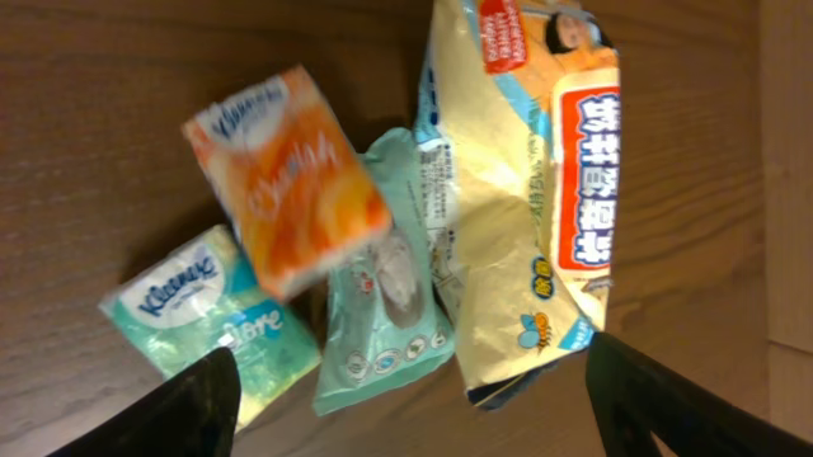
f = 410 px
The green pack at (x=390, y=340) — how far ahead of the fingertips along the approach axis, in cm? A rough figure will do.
7
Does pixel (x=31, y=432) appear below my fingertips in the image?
yes
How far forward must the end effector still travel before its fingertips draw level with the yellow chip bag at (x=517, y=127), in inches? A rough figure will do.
4
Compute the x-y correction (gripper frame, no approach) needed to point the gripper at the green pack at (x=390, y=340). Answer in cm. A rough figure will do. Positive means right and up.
[-1, -5]
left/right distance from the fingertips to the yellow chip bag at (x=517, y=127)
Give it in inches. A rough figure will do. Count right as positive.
2
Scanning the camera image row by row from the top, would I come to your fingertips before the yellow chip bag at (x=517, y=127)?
no
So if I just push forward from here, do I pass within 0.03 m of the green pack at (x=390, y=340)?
no
